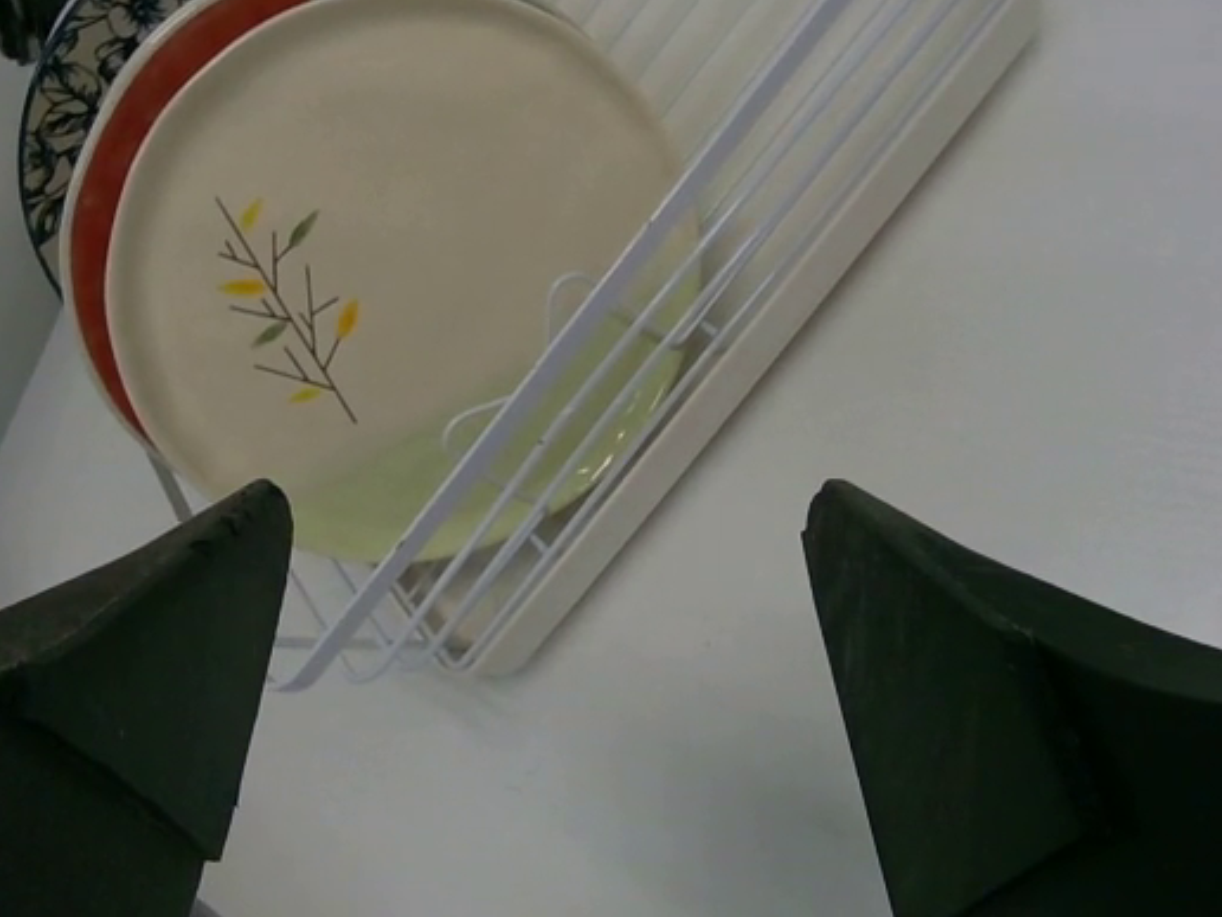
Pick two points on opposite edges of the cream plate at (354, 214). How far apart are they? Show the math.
True span ~ 19.6 cm
Edges: (173, 464), (529, 5)
Apparent span = sqrt((529 - 173)**2 + (464 - 5)**2) = 581 px
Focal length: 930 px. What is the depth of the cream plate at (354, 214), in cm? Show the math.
Depth = focal length * true span / apparent span = 930 * 19.6 / 581 = 31.4 cm
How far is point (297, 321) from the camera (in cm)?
31.9
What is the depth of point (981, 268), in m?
0.36
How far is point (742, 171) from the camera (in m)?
0.41
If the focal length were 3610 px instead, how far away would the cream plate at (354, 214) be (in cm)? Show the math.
Depth = focal length * true span / apparent span = 3610 * 19.6 / 581 = 121.8 cm
